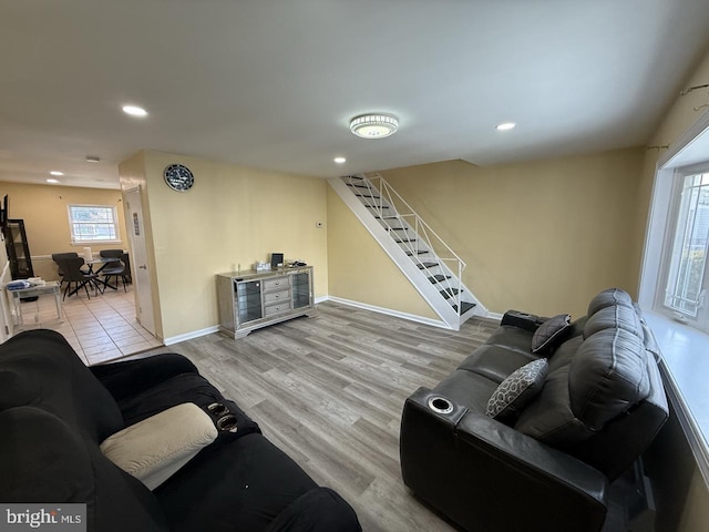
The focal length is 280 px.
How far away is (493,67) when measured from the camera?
5.27ft

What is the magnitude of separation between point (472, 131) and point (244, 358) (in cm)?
339

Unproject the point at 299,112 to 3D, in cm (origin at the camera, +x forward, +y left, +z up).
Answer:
(220, 42, 119)

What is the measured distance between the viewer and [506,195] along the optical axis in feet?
13.8

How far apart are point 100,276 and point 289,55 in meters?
7.86

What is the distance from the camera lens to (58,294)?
4.53m

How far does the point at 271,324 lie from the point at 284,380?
1.59 metres

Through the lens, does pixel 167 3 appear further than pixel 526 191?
No

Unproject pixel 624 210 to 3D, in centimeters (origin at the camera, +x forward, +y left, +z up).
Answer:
(341, -324, 67)

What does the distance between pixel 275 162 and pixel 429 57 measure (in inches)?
113

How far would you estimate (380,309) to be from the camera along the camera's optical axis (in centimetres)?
493

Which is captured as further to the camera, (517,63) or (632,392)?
(517,63)

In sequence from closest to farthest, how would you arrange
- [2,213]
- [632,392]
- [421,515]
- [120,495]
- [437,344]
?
1. [120,495]
2. [632,392]
3. [421,515]
4. [437,344]
5. [2,213]

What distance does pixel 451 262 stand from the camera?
4.97m

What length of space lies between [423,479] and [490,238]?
3.72 metres

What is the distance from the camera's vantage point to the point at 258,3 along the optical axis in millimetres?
1140

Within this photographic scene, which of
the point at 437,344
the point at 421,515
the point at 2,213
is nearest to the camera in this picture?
the point at 421,515

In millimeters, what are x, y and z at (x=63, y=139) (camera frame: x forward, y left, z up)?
(2838, 2902, 1266)

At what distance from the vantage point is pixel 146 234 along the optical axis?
3549mm

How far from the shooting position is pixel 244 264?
443 centimetres

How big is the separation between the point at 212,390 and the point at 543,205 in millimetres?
4421

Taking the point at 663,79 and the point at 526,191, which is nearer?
the point at 663,79

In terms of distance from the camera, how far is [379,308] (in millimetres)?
4949
